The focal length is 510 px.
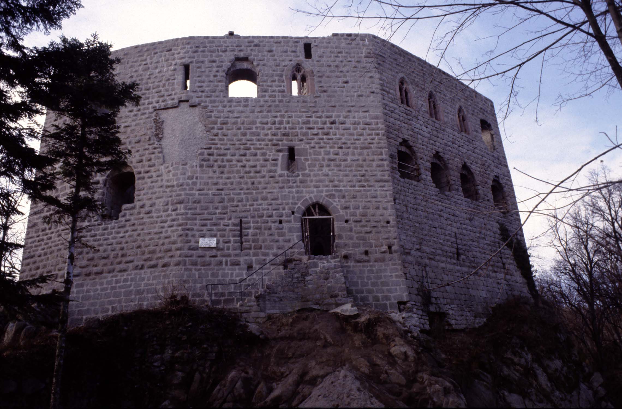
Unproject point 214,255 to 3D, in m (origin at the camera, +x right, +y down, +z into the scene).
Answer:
(-2.38, 1.26, 12.63)

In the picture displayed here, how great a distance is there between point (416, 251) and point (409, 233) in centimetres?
50

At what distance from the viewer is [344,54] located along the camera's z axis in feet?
50.9

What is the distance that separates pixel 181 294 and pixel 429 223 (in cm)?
698

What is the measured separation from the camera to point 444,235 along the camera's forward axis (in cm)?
1462

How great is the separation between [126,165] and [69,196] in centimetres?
163

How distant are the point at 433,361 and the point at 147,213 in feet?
25.9

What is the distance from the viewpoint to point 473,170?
1714 centimetres

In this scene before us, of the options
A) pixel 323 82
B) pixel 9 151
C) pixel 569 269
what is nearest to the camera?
pixel 9 151

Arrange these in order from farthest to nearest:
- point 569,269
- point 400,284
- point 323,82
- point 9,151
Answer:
point 569,269 → point 323,82 → point 400,284 → point 9,151

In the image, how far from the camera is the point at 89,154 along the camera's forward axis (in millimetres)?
11312

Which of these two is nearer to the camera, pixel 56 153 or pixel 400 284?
pixel 56 153

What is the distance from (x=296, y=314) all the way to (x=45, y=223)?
664 cm

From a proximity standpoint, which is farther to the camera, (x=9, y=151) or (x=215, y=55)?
(x=215, y=55)

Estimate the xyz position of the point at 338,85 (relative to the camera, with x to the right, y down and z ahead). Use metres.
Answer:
(0.79, -3.47, 15.02)

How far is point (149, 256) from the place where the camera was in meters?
12.7

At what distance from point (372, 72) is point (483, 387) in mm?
9215

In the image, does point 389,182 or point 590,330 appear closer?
point 389,182

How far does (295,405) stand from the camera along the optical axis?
360 inches

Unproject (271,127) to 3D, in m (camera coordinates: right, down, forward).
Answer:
(-1.09, -2.14, 14.25)

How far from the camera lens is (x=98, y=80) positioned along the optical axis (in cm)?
1117

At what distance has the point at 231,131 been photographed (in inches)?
555

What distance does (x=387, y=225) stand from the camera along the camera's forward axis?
1335 cm
